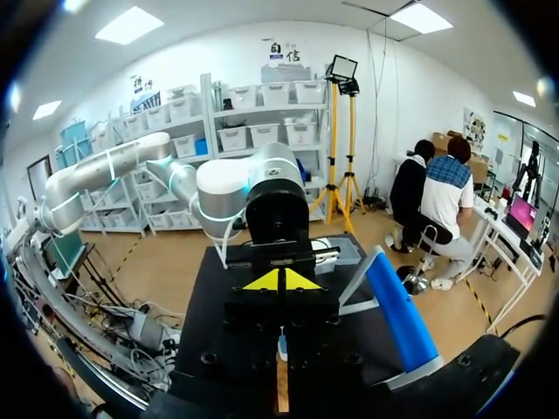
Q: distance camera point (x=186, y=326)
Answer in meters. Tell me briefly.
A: 0.44 m from the camera.
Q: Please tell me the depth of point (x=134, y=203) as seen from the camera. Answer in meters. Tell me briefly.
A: Somewhere near 2.02 m.
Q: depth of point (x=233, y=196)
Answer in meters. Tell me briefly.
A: About 0.33 m from the camera.
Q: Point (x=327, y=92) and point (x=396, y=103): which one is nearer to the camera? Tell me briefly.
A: Point (x=327, y=92), by the look of it.
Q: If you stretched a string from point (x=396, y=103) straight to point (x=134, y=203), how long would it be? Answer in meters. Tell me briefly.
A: roughly 4.03 m
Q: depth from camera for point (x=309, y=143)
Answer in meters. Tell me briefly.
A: About 1.77 m from the camera.
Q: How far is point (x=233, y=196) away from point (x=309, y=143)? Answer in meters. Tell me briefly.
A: They're about 1.60 m apart.
